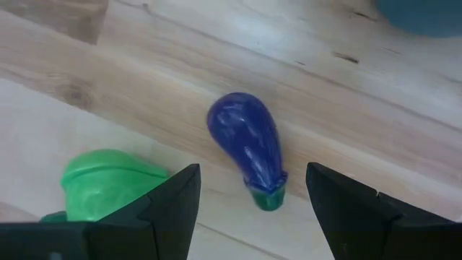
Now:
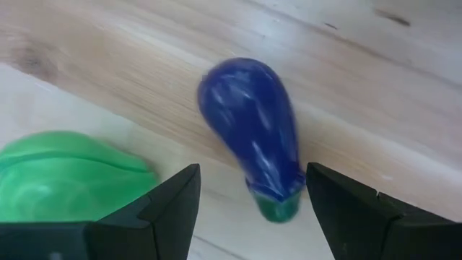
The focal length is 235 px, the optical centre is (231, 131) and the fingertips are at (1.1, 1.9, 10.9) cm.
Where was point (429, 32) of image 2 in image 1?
[372, 67]
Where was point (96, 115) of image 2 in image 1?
[126, 135]
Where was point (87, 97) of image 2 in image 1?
[119, 121]
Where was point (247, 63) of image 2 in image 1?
[241, 96]
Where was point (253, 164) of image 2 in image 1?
[248, 168]
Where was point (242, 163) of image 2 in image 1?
[241, 168]
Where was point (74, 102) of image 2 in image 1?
[108, 125]
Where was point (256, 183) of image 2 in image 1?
[251, 181]
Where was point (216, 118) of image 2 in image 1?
[221, 136]
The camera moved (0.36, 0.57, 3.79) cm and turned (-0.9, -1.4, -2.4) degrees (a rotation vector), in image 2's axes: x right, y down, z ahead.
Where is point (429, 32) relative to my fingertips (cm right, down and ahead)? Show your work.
Match in image 1: (372, 67)
Lens distortion: small
Corrected for the turn = (372, 67) rotated by (0.9, 1.4, 2.4) degrees = (383, 68)
Parallax in x = 383 - 429 = -46 px
Pixels from centre = 383 - 231 = 152 px
Depth = (focal length * move right - pixels from centre * move ahead) / parallax = (235 * 0.36 - 152 * 3.79) / (-46) = (84.6 - 576.08) / (-46) = -491.48 / (-46) = 10.7 cm
Right of the camera = (x - centre x) * depth / focal length = (429 - 231) * 10.7 / 235 = 9.0 cm
Down from the camera = (y - centre y) * depth / focal length = (32 - 131) * 10.7 / 235 = -4.5 cm
From the fingertips = (right, down, depth) - fingertips = (9.0, -4.5, 10.7) - (1.1, 1.9, 10.9) = (7.9, -6.4, -0.2) cm
Between the fingers? no
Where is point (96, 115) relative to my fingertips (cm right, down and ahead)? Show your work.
Match in image 1: (126, 135)
Lens distortion: small
Corrected for the turn = (126, 135) rotated by (0.9, 1.4, 2.4) degrees = (133, 127)
Parallax in x = 133 - 96 = 37 px
Pixels from centre = 133 - 231 = -98 px
Depth = (focal length * move right - pixels from centre * move ahead) / parallax = (235 * 0.36 - (-98) * 3.79) / 37 = (84.6 - (-371.42)) / 37 = 456.02 / 37 = 12.3 cm
Right of the camera = (x - centre x) * depth / focal length = (96 - 231) * 12.3 / 235 = -7.1 cm
Down from the camera = (y - centre y) * depth / focal length = (115 - 131) * 12.3 / 235 = -0.8 cm
From the fingertips = (right, down, depth) - fingertips = (-7.1, -0.8, 12.3) - (1.1, 1.9, 10.9) = (-8.2, -2.7, 1.4) cm
Between the fingers? no
